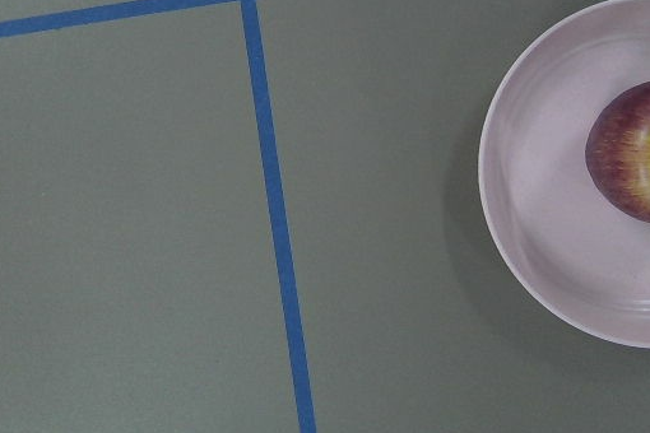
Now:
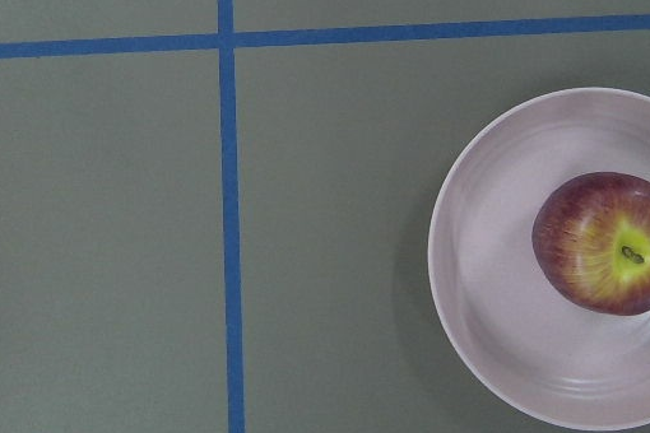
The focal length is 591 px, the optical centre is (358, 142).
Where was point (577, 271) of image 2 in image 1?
[642, 183]
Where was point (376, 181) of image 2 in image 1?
[417, 119]
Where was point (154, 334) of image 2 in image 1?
[208, 296]
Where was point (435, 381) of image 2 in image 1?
[497, 316]
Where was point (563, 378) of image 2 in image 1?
[631, 301]
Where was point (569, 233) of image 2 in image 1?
[628, 144]
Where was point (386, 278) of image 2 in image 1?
[437, 217]
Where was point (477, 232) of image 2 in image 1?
[526, 160]
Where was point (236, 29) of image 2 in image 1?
out of view
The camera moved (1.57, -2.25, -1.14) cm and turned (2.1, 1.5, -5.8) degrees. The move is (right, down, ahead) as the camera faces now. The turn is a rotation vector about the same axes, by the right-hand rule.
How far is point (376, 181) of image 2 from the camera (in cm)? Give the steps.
Match in image 1: (417, 119)
Lens distortion: small
With the camera's turn undone = (417, 119) rotated by (-2.1, -1.5, 5.8) degrees = (402, 146)
Parallax in y = 146 − 181 = -35 px
Pixels from centre = 146 − 142 = 4 px
Depth = (focal length × move down − pixels from centre × move ahead) / parallax = (591 × (-2.25) − 4 × (-1.14)) / (-35) = (-1329.75 − (-4.56)) / (-35) = -1325.19 / (-35) = 37.9 cm
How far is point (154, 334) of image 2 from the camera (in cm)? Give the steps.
Match in image 1: (208, 296)
Lens distortion: small
With the camera's turn undone = (208, 296) rotated by (-2.1, -1.5, 5.8) degrees = (174, 303)
Parallax in y = 303 − 334 = -31 px
Pixels from centre = 303 − 142 = 161 px
Depth = (focal length × move down − pixels from centre × move ahead) / parallax = (591 × (-2.25) − 161 × (-1.14)) / (-31) = (-1329.75 − (-183.54)) / (-31) = -1146.21 / (-31) = 37.0 cm
